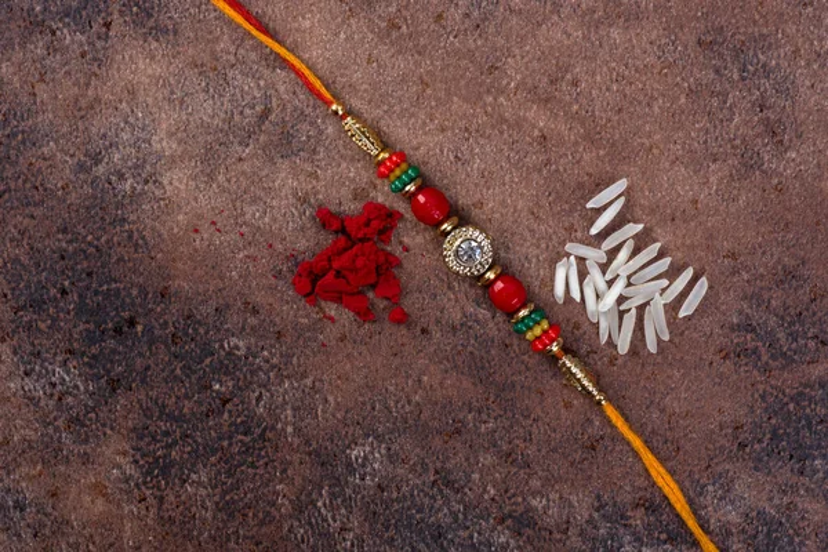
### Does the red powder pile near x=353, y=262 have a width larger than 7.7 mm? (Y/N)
Y.

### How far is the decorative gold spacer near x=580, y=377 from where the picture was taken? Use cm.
The decorative gold spacer near x=580, y=377 sits about 13.6 cm away.

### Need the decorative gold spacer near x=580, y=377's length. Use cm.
Around 1.1 cm long.

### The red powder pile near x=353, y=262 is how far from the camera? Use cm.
13.5 cm.

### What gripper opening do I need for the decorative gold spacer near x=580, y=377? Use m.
It's about 0.004 m across.

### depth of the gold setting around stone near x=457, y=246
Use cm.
Close to 13.6 cm.

